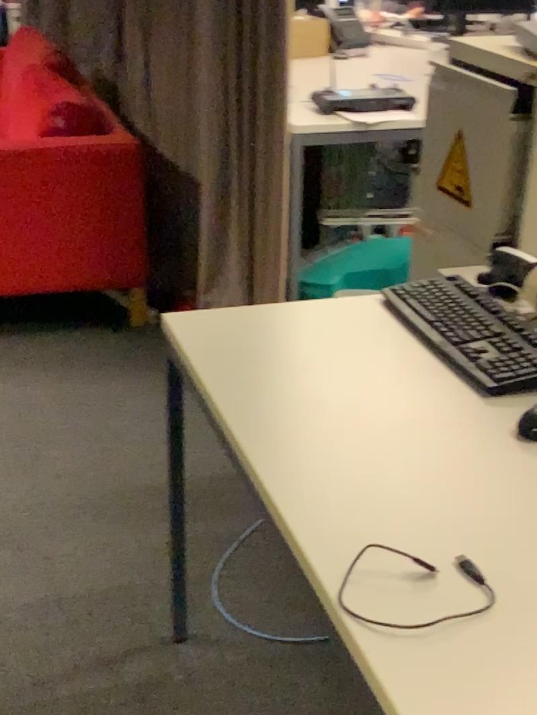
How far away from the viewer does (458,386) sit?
5.55 feet

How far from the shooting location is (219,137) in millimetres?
3371

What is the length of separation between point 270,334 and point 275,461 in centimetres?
44

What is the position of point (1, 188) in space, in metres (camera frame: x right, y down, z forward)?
(-0.86, -0.54, 3.54)

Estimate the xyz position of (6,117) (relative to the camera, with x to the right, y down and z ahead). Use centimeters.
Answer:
(-89, -81, 374)

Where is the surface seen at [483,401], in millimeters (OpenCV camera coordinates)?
(329, 67, 1640)

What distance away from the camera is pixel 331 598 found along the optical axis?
1.19m

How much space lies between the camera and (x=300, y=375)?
1.71 m

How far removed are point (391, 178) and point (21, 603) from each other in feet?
8.08

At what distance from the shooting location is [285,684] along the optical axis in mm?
2122

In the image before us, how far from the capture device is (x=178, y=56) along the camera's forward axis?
3.45 metres

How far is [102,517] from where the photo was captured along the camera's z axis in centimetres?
266

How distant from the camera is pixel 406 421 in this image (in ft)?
5.17

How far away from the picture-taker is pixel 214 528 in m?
2.61
